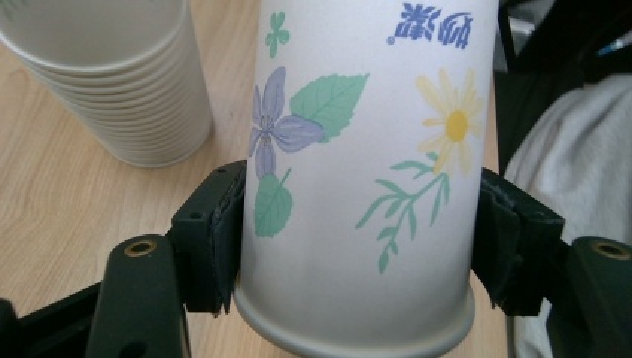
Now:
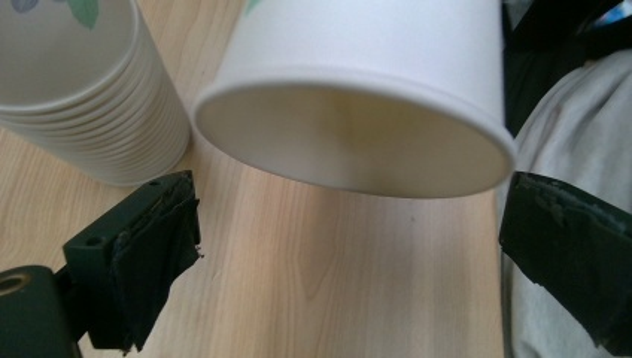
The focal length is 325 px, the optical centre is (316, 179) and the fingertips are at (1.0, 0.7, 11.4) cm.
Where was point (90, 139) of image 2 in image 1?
[120, 110]
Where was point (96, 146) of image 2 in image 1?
[124, 119]
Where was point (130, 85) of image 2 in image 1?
[168, 65]
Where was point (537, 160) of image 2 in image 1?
[539, 168]
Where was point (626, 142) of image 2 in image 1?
[624, 153]
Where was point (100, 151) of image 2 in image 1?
[128, 124]
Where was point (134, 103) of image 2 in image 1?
[168, 83]
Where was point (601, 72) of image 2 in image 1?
[599, 92]
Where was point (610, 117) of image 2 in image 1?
[608, 130]
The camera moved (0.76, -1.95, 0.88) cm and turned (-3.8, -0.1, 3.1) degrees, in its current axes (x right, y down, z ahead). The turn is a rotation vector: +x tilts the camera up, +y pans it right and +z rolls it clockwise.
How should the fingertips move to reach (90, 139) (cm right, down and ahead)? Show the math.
Same point in image 1: (120, 110)
Lens distortion: small
Corrected for the turn = (120, 110) rotated by (3.8, 0.1, -3.1) degrees = (114, 98)
Disparity in y = 98 - 139 = -41 px
Pixels from centre = 98 - 179 = -81 px
Depth = (focal length * move down - pixels from centre * move ahead) / disparity = (325 * (-1.95) - (-81) * 0.88) / (-41) = (-633.75 - (-71.28)) / (-41) = -562.47 / (-41) = 13.7 cm
Right of the camera = (x - centre x) * depth / focal length = (90 - 316) * 13.7 / 325 = -9.5 cm
Down from the camera = (y - centre y) * depth / focal length = (139 - 179) * 13.7 / 325 = -1.7 cm
From the fingertips = (right, down, depth) - fingertips = (-9.5, -1.7, 13.7) - (1.0, 0.7, 11.4) = (-10.5, -2.4, 2.3) cm
Between the fingers? no
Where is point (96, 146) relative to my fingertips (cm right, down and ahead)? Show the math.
Same point in image 1: (124, 119)
Lens distortion: small
Corrected for the turn = (124, 119) rotated by (3.8, 0.1, -3.1) degrees = (119, 107)
Disparity in y = 107 - 146 = -39 px
Pixels from centre = 107 - 179 = -72 px
Depth = (focal length * move down - pixels from centre * move ahead) / disparity = (325 * (-1.95) - (-72) * 0.88) / (-39) = (-633.75 - (-63.36)) / (-39) = -570.39 / (-39) = 14.6 cm
Right of the camera = (x - centre x) * depth / focal length = (96 - 316) * 14.6 / 325 = -9.9 cm
Down from the camera = (y - centre y) * depth / focal length = (146 - 179) * 14.6 / 325 = -1.5 cm
From the fingertips = (right, down, depth) - fingertips = (-9.9, -1.5, 14.6) - (1.0, 0.7, 11.4) = (-10.9, -2.2, 3.2) cm
Between the fingers? no
